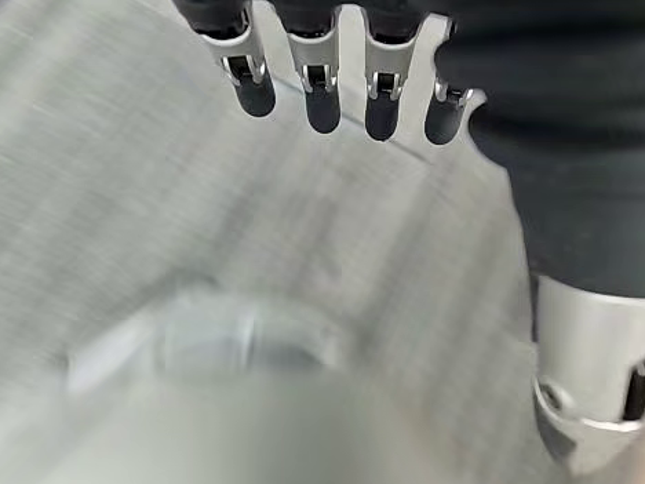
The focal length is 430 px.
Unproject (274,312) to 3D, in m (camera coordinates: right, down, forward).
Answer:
(-0.065, 0.096, 0.599)

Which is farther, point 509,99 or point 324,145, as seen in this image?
point 324,145

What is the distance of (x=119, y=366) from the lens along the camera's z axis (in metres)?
0.56

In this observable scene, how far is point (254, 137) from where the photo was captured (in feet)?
2.06

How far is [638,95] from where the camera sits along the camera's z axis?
0.07 metres

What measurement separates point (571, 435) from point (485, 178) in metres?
0.59

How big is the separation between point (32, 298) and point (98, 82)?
29.6 cm

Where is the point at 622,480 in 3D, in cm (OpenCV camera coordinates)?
(46.4, 36.9, 64.5)

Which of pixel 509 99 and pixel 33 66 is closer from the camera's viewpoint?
pixel 509 99

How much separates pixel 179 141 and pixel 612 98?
60.9cm

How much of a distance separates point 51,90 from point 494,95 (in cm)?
67.2

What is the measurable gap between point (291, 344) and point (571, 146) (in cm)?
55.1

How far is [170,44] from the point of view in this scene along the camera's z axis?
2.060 ft

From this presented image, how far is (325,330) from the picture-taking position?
606 millimetres

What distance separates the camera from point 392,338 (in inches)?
24.32

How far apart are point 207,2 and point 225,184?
53.6 centimetres

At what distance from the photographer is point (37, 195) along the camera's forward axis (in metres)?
0.58

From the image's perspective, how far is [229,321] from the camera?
0.59 metres

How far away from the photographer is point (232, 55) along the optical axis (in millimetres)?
132

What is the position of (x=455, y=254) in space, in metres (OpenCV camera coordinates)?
(0.204, 0.019, 0.649)

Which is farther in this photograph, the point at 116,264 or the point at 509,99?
the point at 116,264
